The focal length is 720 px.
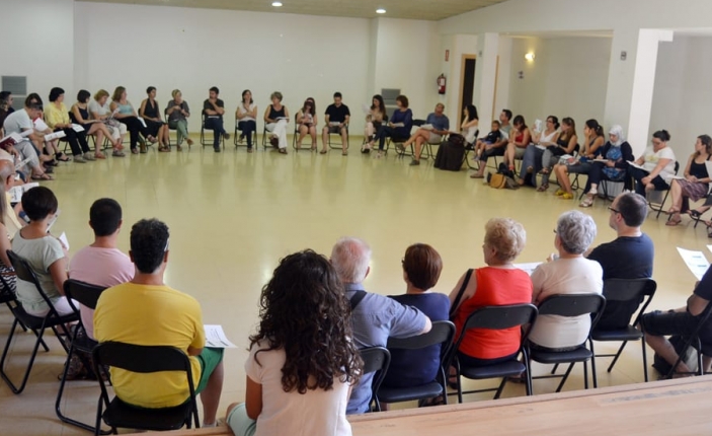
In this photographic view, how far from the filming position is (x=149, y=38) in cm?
1492

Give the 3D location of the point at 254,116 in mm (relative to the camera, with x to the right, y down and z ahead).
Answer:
(-1861, -1871, 13092)

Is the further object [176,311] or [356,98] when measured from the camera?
[356,98]

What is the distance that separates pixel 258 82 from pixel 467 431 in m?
13.7

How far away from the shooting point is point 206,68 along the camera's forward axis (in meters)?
15.3

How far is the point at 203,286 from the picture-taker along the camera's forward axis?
17.1ft

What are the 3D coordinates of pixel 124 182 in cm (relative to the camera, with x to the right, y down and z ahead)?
(-299, -46, 914)

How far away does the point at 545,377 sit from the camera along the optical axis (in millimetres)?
3912

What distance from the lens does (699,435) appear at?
2937 millimetres

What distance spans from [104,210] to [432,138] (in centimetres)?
991

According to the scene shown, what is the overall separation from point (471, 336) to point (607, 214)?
604 centimetres

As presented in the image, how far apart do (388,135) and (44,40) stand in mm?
7030

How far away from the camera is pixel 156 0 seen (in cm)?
1406

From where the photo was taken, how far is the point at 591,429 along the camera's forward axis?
2.94 m

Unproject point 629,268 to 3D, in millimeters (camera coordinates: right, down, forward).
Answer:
(1470, 269, 3897)

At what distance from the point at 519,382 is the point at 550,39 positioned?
12.6 metres

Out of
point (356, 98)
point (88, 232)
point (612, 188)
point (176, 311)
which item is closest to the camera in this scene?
point (176, 311)

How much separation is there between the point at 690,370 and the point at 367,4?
37.1 feet

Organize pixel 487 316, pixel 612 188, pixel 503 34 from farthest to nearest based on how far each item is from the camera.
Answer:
pixel 503 34 > pixel 612 188 > pixel 487 316

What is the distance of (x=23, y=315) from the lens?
11.7 feet

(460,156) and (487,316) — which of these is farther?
(460,156)

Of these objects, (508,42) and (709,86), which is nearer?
(709,86)

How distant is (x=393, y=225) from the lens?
7.53 meters
